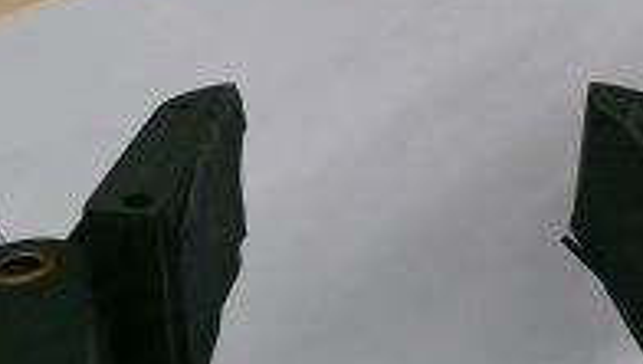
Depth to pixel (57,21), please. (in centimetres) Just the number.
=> 37.0
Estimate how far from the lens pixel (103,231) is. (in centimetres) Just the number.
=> 7.3
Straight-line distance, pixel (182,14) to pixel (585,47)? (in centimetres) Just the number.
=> 21.9
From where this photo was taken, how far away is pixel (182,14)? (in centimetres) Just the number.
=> 37.9
